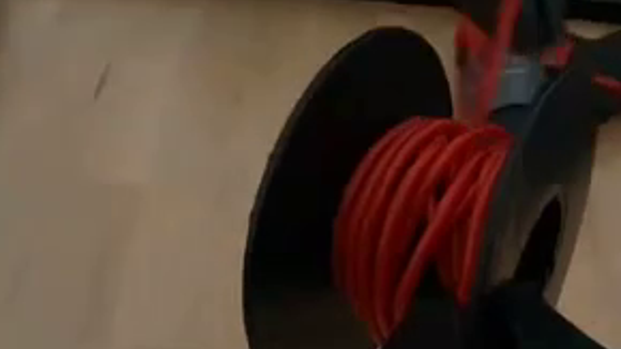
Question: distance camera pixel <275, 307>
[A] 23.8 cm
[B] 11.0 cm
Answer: B

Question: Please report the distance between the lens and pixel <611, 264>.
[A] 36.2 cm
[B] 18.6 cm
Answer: A

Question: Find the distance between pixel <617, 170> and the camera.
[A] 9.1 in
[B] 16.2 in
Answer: B

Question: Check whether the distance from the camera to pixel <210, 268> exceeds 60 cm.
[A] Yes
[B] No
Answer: B

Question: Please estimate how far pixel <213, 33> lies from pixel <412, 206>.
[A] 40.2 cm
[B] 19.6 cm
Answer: A

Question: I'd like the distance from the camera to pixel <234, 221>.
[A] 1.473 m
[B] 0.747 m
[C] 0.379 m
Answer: C

